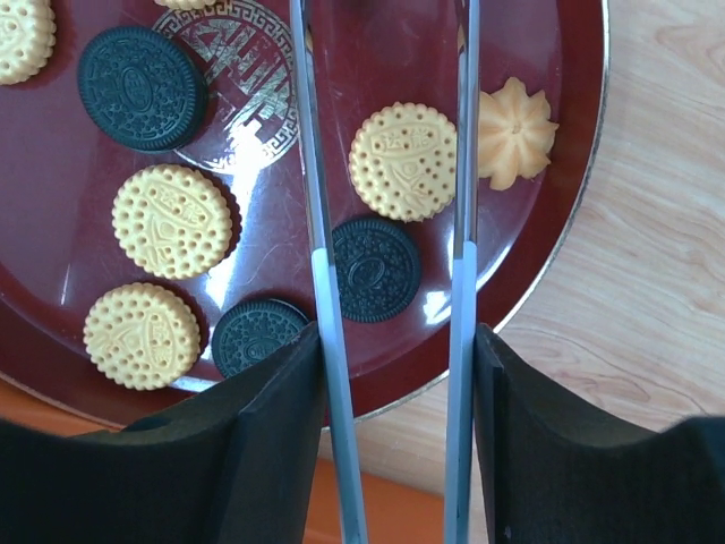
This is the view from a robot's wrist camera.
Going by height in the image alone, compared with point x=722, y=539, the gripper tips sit higher.
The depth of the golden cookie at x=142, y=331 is 21.1 cm.
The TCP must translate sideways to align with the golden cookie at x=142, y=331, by 11.5 cm left.
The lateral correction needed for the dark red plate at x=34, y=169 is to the left.
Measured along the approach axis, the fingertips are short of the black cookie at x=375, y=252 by 5.8 cm.
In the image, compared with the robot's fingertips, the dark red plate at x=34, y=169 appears higher.
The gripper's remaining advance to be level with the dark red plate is 8.1 cm.
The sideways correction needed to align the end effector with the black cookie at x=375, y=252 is 1.3 cm left.
